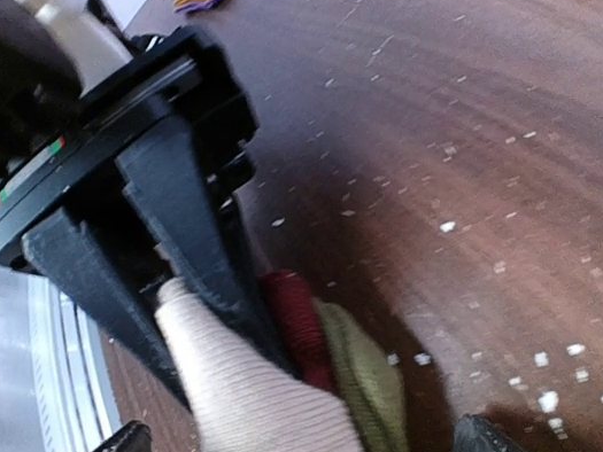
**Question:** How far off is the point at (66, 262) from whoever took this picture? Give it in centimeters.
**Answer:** 9.1

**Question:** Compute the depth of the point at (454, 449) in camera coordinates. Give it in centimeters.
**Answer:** 8.6

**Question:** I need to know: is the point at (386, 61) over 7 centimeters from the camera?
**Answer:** Yes.

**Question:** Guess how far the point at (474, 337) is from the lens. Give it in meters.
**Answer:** 0.101

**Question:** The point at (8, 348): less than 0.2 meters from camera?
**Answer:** No.

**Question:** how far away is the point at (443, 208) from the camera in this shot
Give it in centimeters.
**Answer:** 12.0

